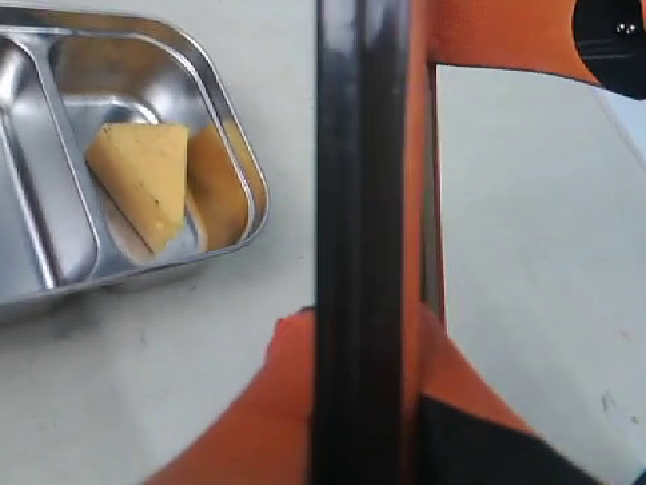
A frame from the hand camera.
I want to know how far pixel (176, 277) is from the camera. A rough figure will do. Along the camera's viewing axis, pixel (176, 277) is 37cm out.
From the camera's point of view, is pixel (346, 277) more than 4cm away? Yes.
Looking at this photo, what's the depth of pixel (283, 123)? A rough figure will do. Looking through the camera, pixel (283, 123) is about 49cm away.
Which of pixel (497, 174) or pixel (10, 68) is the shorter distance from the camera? For pixel (497, 174) versus pixel (10, 68), closer to the camera is pixel (10, 68).
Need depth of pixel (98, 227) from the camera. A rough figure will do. Looking through the camera, pixel (98, 227) is about 32cm away.
